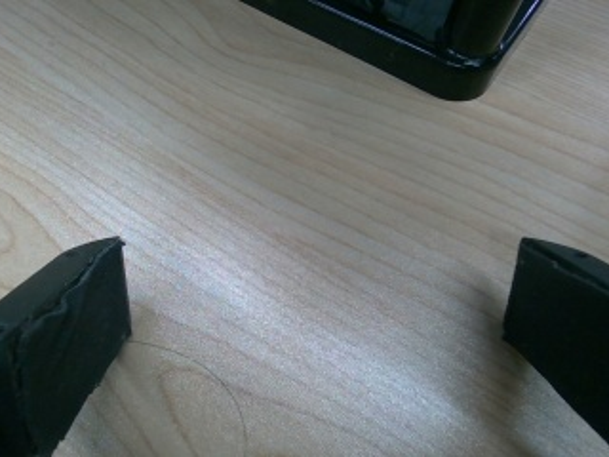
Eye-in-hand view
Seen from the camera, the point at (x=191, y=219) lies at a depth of 4 inches.
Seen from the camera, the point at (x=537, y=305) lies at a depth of 3 inches.
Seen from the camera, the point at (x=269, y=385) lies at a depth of 4 inches.
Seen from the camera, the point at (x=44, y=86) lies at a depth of 5 inches.
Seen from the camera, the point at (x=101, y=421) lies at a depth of 3 inches.
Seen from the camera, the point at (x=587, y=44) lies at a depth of 6 inches.
